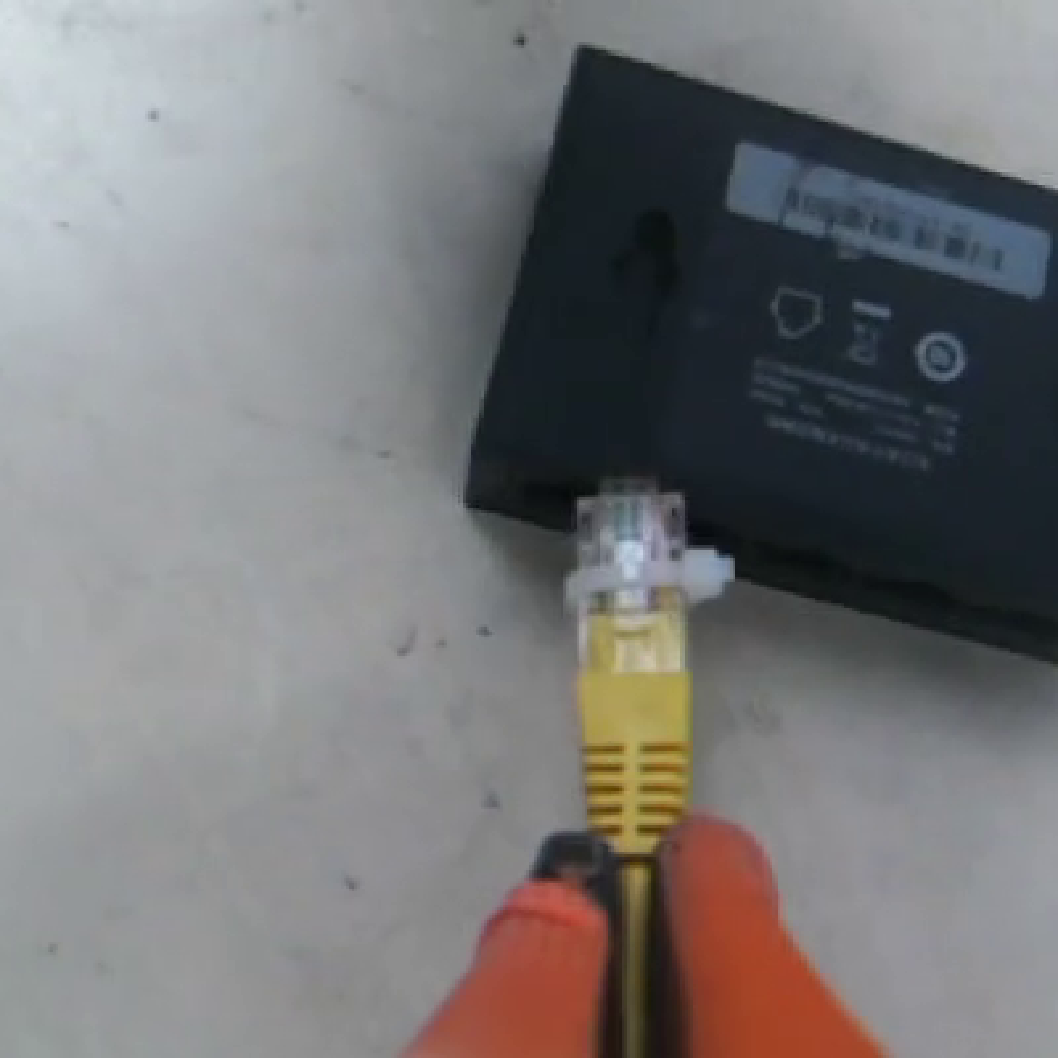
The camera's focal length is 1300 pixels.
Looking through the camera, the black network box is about 15 centimetres away.
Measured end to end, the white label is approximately 4 centimetres.
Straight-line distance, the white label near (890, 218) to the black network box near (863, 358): 2 centimetres.
